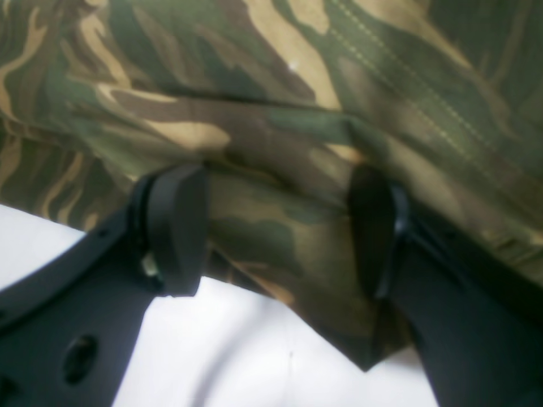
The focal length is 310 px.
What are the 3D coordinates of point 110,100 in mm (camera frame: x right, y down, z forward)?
(-65, -41, 125)

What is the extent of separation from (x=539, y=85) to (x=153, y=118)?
13.4 centimetres

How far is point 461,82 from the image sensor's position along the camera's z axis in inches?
3.87

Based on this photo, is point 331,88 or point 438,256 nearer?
point 438,256

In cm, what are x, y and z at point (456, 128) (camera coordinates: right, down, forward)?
(6.0, -2.5, 10.0)

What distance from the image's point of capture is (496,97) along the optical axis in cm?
9.8

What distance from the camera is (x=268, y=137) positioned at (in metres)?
0.102

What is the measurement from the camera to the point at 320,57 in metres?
0.103

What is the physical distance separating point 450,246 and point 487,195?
0.048 m

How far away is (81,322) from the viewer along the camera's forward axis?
0.065 meters

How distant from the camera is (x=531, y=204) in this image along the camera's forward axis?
0.099 m

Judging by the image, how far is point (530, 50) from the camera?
9.4cm

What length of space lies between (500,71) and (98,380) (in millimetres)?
142

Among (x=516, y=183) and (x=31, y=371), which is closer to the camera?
(x=31, y=371)

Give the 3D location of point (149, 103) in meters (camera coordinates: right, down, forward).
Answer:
(-0.048, -0.039, 0.123)

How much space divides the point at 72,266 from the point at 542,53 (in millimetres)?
142

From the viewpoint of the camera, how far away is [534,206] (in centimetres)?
9.8

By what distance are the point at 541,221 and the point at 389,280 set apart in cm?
6.0

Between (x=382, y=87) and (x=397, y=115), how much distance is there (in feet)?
0.035

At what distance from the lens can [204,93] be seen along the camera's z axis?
116 mm

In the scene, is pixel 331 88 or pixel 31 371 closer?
pixel 31 371
